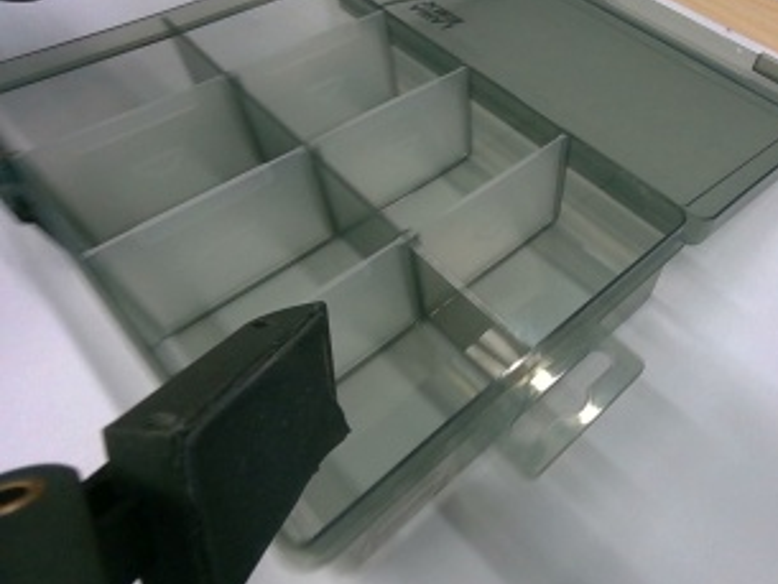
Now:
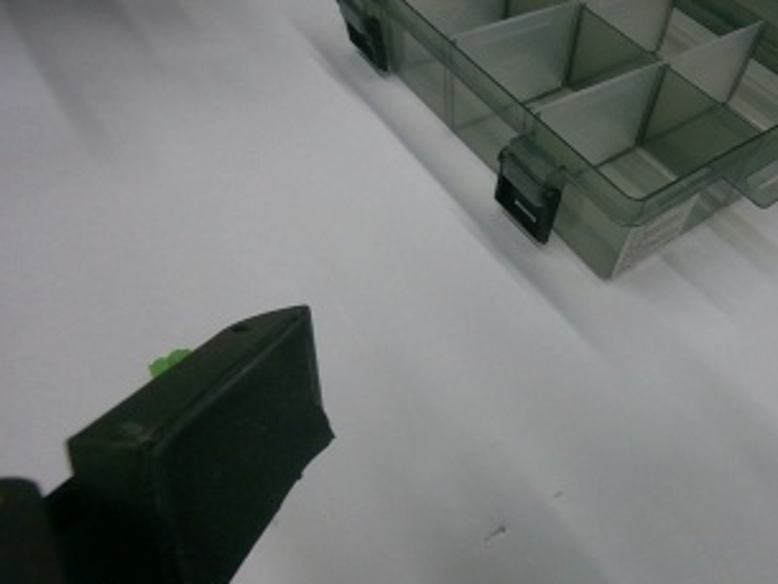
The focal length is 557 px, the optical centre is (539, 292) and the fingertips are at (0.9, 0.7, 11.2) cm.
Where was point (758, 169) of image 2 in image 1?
[531, 406]
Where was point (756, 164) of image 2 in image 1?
[529, 394]
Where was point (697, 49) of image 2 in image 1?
[469, 199]
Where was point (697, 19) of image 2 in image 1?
[506, 121]
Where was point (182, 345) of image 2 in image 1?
out of view
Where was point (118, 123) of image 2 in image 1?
out of view
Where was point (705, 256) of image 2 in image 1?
[499, 494]
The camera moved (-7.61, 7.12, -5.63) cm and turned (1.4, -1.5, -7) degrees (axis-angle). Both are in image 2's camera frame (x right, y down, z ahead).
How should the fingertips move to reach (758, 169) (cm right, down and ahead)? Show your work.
Match in image 1: (531, 406)
Lens distortion: small
Without the rotation = (531, 406) rotated by (-1.4, 1.5, 7) degrees = (531, 419)
Parallax in y = 419 − 169 = 250 px
Pixels from centre = 419 − 292 = 127 px
Depth = (focal length × move down − pixels from centre × move ahead) ÷ parallax = (557 × 7.12 − 127 × (-5.63)) ÷ 250 = (3965.84 − (-715.01)) ÷ 250 = 4680.85 ÷ 250 = 18.7 cm
Right of the camera = (x − centre x) × depth ÷ focal length = (758 − 539) × 18.7 ÷ 557 = 7.4 cm
Down from the camera = (y − centre y) × depth ÷ focal length = (169 − 292) × 18.7 ÷ 557 = -4.1 cm
Offset = (right, down, depth) − fingertips = (7.4, -4.1, 18.7) − (0.9, 0.7, 11.2) = (6.5, -4.8, 7.5) cm
Between the fingers? no
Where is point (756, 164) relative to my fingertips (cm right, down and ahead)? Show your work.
Match in image 1: (529, 394)
Lens distortion: small
Without the rotation = (529, 394) rotated by (-1.4, 1.5, 7) degrees = (530, 407)
Parallax in y = 407 − 164 = 243 px
Pixels from centre = 407 − 292 = 115 px
Depth = (focal length × move down − pixels from centre × move ahead) ÷ parallax = (557 × 7.12 − 115 × (-5.63)) ÷ 243 = (3965.84 − (-647.45)) ÷ 243 = 4613.29 ÷ 243 = 19.0 cm
Right of the camera = (x − centre x) × depth ÷ focal length = (756 − 539) × 19.0 ÷ 557 = 7.4 cm
Down from the camera = (y − centre y) × depth ÷ focal length = (164 − 292) × 19.0 ÷ 557 = -4.4 cm
Offset = (right, down, depth) − fingertips = (7.4, -4.4, 19.0) − (0.9, 0.7, 11.2) = (6.5, -5.1, 7.8) cm
Between the fingers? no
